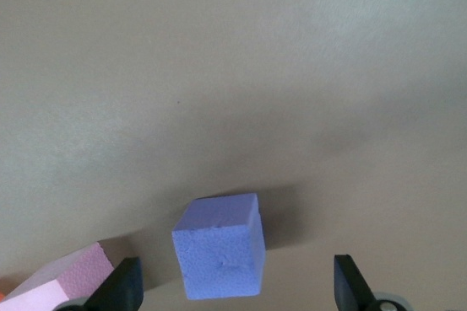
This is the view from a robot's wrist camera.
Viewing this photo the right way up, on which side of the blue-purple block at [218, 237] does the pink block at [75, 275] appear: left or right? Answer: Left.
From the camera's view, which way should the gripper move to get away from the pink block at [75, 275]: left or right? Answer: Right.
